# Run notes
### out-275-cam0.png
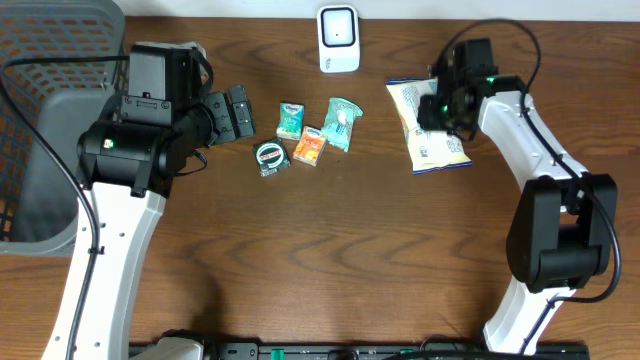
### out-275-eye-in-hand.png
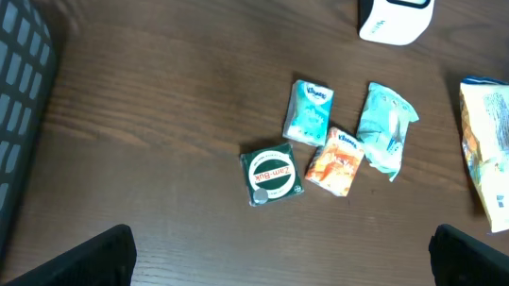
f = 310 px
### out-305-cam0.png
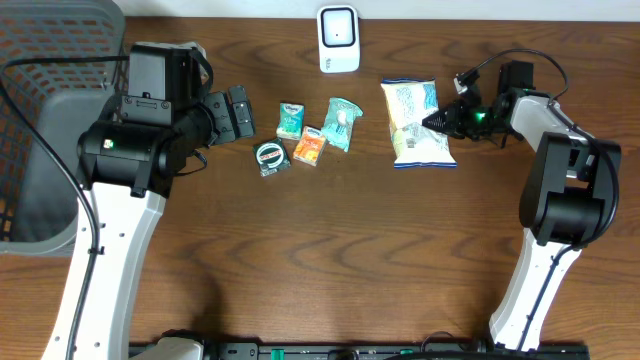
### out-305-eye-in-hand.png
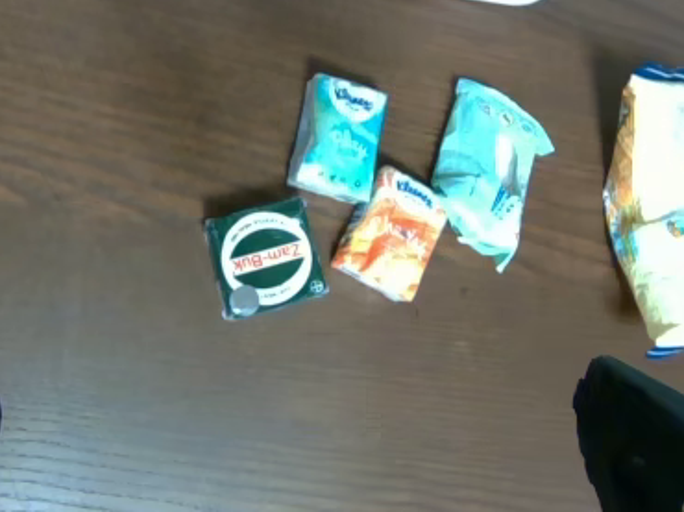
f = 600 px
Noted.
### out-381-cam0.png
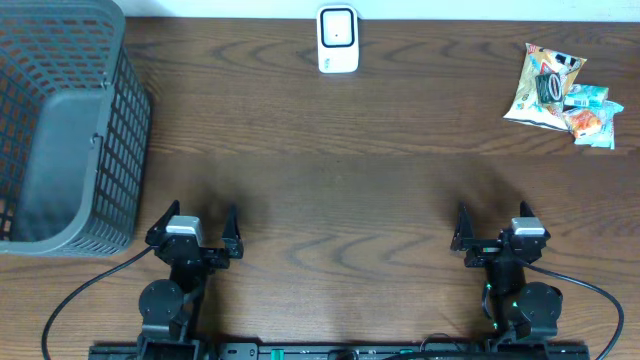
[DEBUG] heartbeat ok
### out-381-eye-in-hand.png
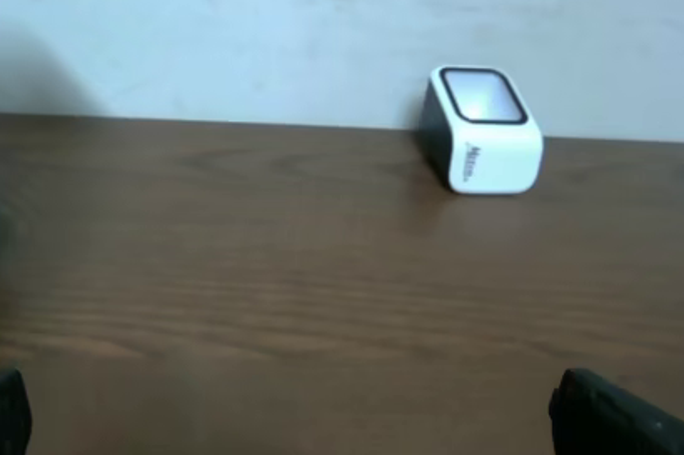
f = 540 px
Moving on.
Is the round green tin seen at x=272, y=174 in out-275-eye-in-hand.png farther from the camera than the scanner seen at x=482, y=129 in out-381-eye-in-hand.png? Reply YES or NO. NO
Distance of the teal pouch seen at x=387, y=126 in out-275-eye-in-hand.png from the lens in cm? 39.2 cm
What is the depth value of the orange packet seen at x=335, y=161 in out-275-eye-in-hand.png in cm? 37.5 cm
